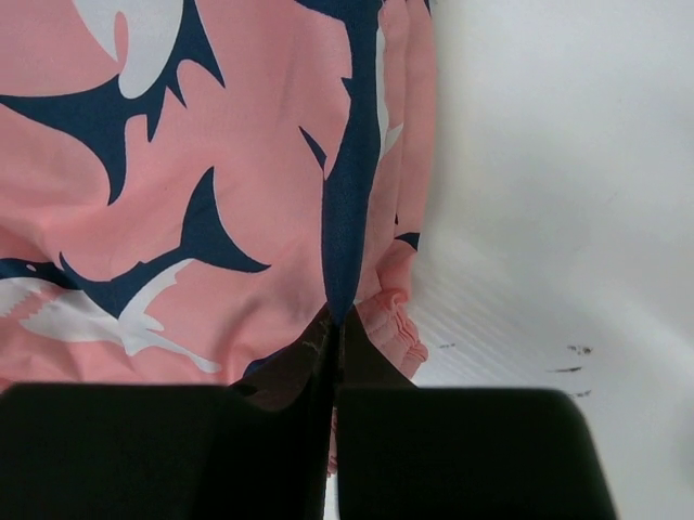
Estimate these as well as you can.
- Next, the distance between the surface at (582,220) and the surface at (614,66). Tell me briefly.
- Close to 6.0 cm.
- Tell me the distance from the camera to the surface at (536,343). Tell me briefly.
- That's 19.0 cm.
- How far is the surface at (355,335) from where the picture was taken? Tell me briefly.
- 11.1 cm or so.
- Are the camera and the surface at (614,66) separated by more than 37 cm? (yes/no)
- No
- The surface at (617,367) and the surface at (486,67): which is further from the camera? Tell me briefly.
- That would be the surface at (617,367).
- What's the distance to the surface at (603,313) from the camera position? Tell me briefly.
- About 18.6 cm from the camera.
- what depth is the surface at (582,220) at
Tell me briefly.
- Somewhere near 17.6 cm.
- How far is the surface at (536,343) located from the surface at (603,313)? Tell me briefly.
- Straight line: 3.2 cm.
